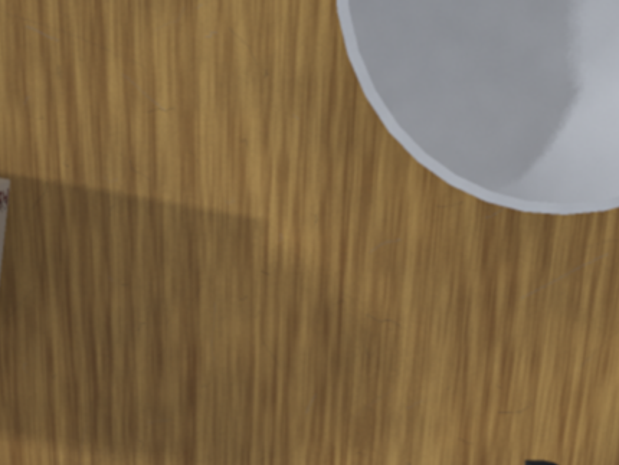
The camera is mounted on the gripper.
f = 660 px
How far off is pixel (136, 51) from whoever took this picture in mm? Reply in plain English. Approximately 203 mm.
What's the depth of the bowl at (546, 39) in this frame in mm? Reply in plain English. It's 208 mm away.
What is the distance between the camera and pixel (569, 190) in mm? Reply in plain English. Estimated at 195 mm.
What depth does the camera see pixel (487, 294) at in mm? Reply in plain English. Around 230 mm.
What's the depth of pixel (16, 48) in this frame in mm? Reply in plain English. About 200 mm.
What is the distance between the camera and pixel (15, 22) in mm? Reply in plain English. Pixel (15, 22) sits about 198 mm away.
